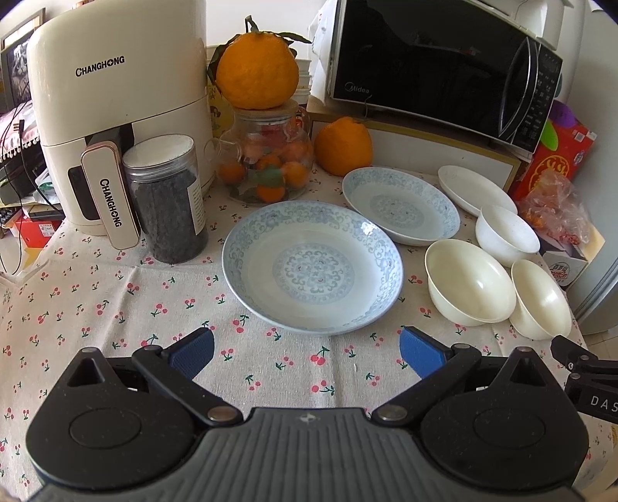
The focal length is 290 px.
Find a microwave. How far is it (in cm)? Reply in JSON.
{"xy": [449, 61], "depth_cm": 34.4}
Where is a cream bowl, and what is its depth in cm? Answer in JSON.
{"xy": [507, 245], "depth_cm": 30.7}
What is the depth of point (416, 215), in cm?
39.2
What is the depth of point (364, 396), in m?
0.210
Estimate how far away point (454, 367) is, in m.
0.078
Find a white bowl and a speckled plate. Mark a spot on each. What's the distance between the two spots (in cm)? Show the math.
White bowl: pixel (471, 288), depth ≈ 30.5 cm
Speckled plate: pixel (312, 267), depth ≈ 30.0 cm
Gap in the image plane ≈ 19.4 cm
Depth gap = 30.5 - 30.0 = 0.5 cm
Total distance = sqrt(gap in the image plane^2 + depth gap^2) = sqrt(19.4^2 + 0.5^2) = 19.4 cm
